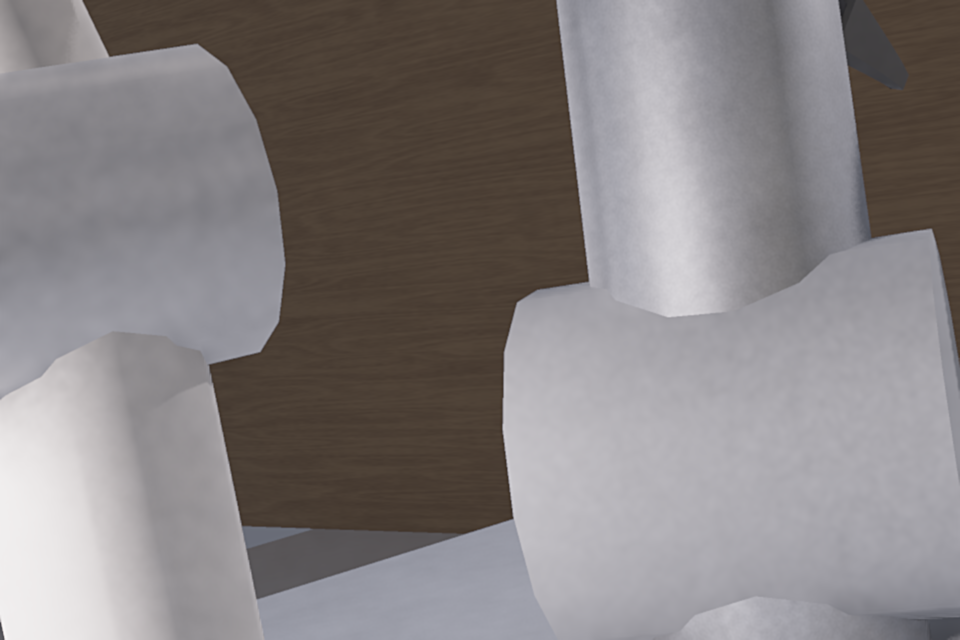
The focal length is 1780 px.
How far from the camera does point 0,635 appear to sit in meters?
4.694

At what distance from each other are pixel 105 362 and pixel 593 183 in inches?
8.72

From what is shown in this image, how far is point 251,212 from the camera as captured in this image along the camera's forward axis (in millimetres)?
282

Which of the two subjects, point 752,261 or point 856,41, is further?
point 856,41

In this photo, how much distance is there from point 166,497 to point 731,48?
229mm

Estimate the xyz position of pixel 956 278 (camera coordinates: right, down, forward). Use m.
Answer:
(0.995, -0.087, 3.714)

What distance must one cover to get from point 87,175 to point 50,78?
22 millimetres

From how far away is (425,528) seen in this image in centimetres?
496.8

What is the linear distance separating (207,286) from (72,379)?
25 millimetres

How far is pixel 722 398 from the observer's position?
17.03 inches

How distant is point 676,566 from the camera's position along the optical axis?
1.449ft

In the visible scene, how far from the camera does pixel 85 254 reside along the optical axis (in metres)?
0.269

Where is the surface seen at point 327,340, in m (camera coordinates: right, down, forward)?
(-0.436, 0.059, 5.083)

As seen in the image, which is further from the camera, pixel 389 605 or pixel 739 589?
pixel 389 605

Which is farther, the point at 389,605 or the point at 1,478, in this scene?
the point at 389,605

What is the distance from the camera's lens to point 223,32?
5112mm

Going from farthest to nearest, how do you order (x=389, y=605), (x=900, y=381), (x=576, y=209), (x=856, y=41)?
(x=576, y=209) > (x=856, y=41) > (x=389, y=605) > (x=900, y=381)

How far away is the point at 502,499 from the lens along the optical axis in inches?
186.69

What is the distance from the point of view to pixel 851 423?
423 mm

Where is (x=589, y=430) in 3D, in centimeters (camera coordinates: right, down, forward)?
(2.7, 2.7, 44.2)

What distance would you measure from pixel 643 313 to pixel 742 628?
83 millimetres

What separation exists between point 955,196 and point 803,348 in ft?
11.085

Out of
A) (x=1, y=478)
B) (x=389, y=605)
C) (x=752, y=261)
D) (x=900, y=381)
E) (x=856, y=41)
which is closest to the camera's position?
(x=1, y=478)
